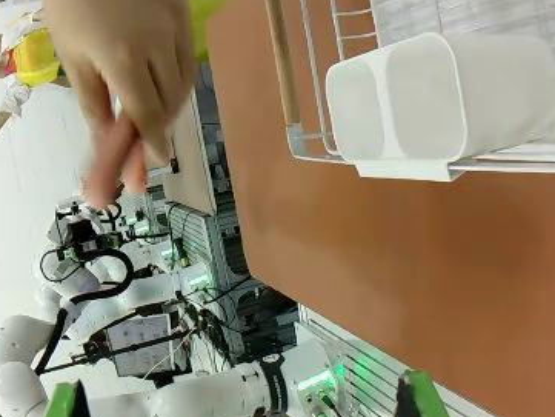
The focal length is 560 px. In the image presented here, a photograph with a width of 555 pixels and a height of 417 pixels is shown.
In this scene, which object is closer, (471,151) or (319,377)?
(471,151)

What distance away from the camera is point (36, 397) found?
98.5 centimetres

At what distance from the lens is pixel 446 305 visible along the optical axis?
583mm

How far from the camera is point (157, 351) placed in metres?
3.404

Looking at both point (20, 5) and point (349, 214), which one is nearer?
point (349, 214)

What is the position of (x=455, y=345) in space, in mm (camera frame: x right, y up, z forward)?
(197, -147, 576)

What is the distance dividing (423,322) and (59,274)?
0.885m

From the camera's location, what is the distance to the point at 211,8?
3.130 metres

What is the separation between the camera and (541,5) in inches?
15.05

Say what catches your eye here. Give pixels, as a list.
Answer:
- basket (291, 73)

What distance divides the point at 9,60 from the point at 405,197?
293.0 cm

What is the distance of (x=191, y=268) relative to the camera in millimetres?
2312

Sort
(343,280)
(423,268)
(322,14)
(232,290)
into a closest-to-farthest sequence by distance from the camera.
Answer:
(423,268), (322,14), (343,280), (232,290)

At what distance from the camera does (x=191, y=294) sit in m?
2.280

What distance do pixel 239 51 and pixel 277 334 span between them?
164.6 cm

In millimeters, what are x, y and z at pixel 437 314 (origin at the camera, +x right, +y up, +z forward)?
(182, -118, 605)

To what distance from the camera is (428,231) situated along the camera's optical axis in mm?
596

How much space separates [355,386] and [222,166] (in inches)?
52.92
